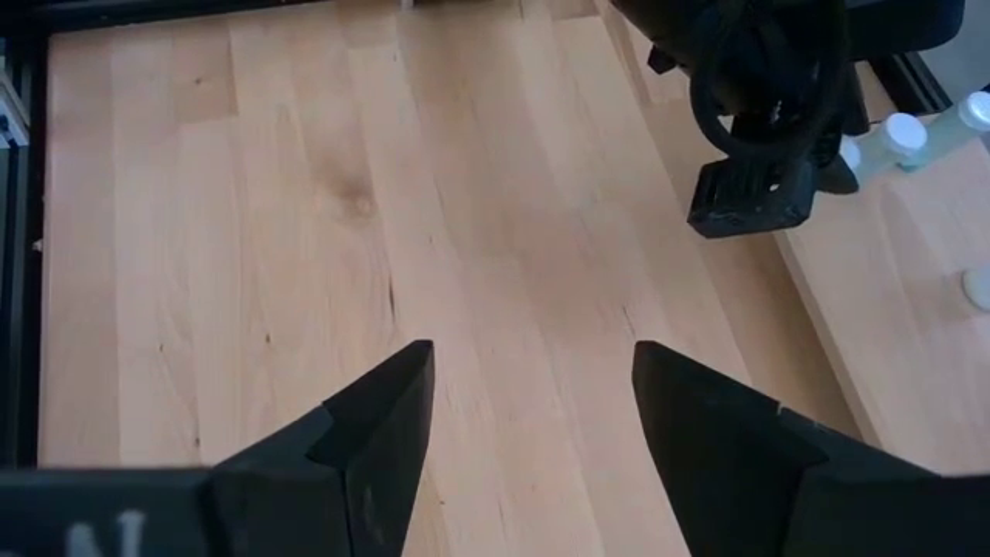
After going 10 centimeters forward, am I still short of the white bottle located at (891, 146)? Return a boolean.
true

need to line up on the white bottle located at (891, 146), how much each way
Roughly 24.0 centimeters to the right and 2.2 centimeters up.

